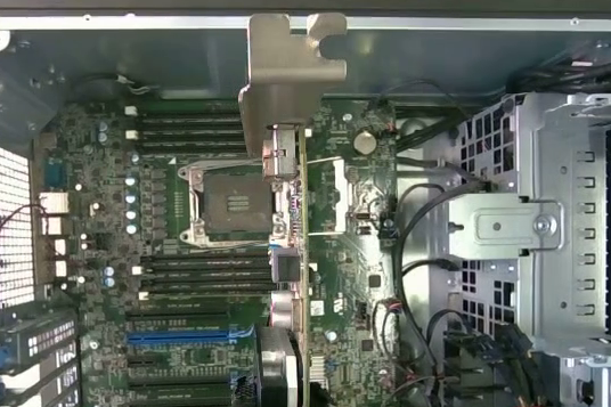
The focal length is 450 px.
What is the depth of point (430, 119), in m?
0.42
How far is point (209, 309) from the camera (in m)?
0.40
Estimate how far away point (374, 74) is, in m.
0.34
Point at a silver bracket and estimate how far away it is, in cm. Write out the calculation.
Pixel: (494, 226)
Edge pixels: (505, 194), (505, 258)
Size in the image = 258 - 194 = 64 px
True size ~ 4.7 cm
Depth = focal length * true size / size in the image = 450 * 4.7 / 64 = 33.0 cm
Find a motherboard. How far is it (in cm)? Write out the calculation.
Pixel: (179, 237)
Edge pixels: (55, 281), (385, 250)
Size in the image = sqrt((385 - 55)**2 + (281 - 250)**2) = 331 px
True size ~ 29.0 cm
Depth = focal length * true size / size in the image = 450 * 29.0 / 331 = 39.4 cm
